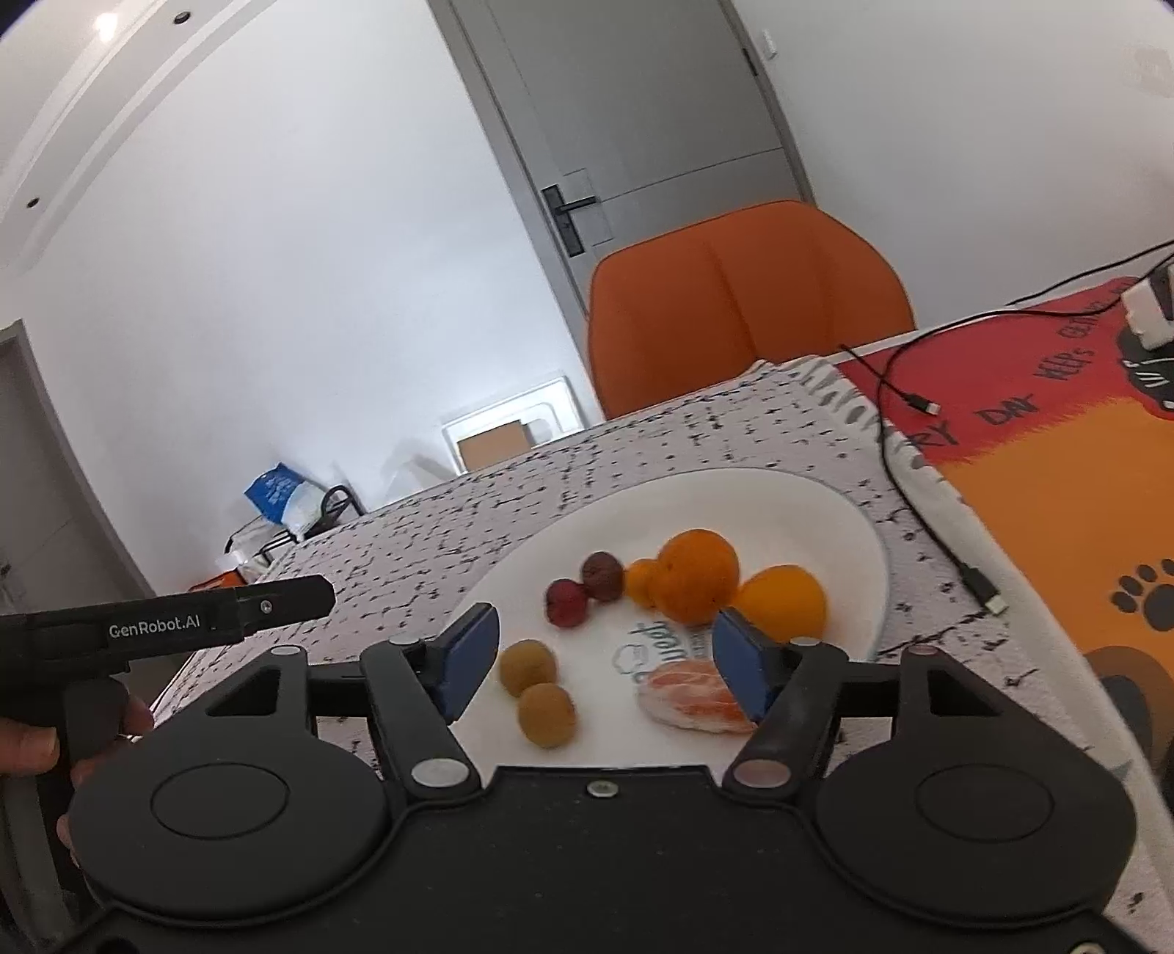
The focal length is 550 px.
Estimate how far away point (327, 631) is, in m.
0.368
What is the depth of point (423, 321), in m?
1.682
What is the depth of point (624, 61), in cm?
129.6
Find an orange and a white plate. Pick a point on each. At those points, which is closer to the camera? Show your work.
Orange: pixel (695, 581), depth ≈ 22.4 cm
White plate: pixel (776, 514), depth ≈ 25.6 cm
Comparison: 22.4 < 25.6
Answer: orange
